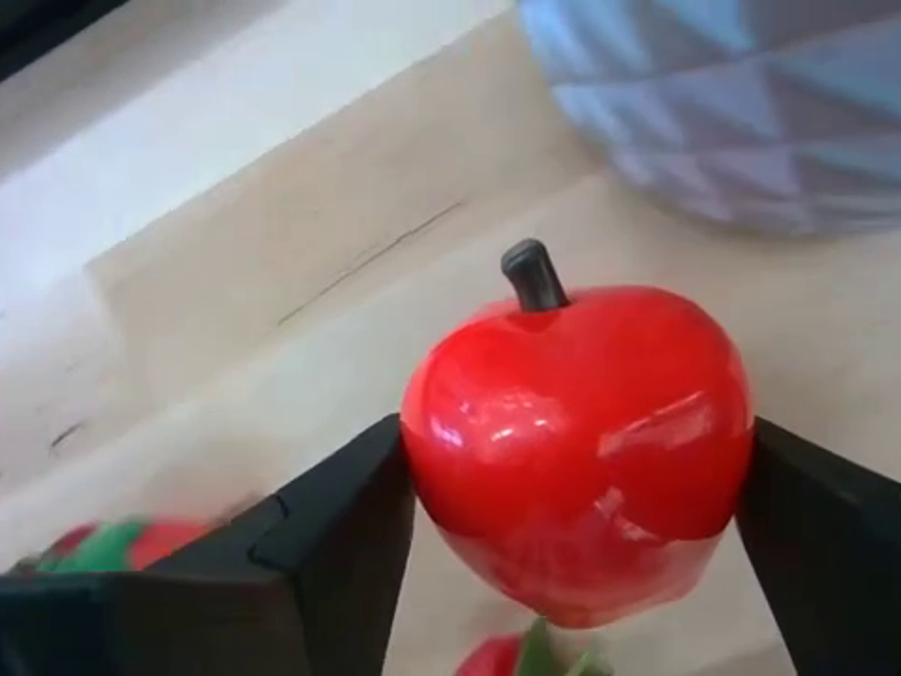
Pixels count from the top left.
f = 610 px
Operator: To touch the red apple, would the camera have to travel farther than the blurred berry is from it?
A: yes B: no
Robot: B
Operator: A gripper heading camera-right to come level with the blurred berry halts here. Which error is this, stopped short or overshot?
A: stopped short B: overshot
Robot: B
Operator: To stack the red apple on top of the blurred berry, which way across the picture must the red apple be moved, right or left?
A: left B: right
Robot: A
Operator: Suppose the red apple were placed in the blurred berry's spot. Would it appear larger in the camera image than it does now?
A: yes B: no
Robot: B
